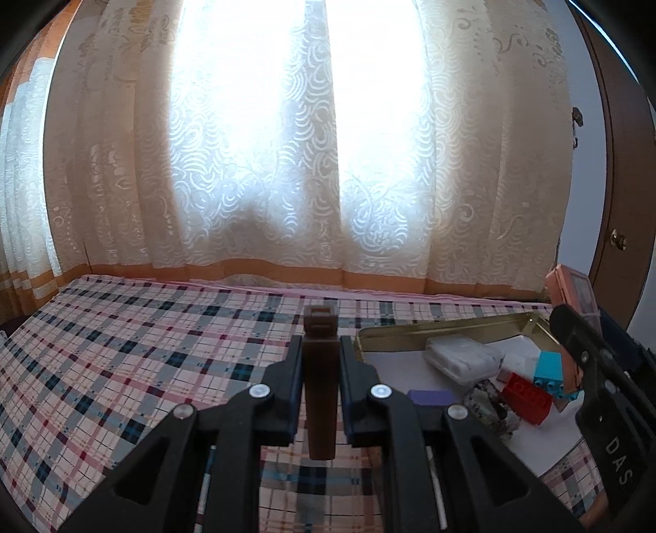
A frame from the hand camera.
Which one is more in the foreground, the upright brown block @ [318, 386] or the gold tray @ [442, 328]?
The upright brown block.

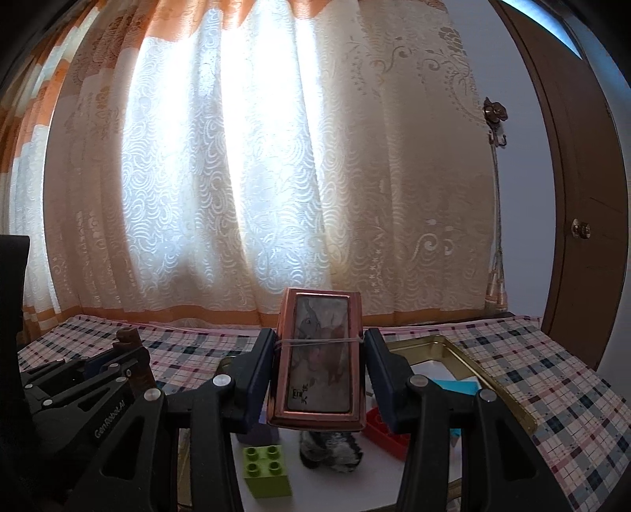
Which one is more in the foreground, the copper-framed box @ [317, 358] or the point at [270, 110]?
The copper-framed box @ [317, 358].

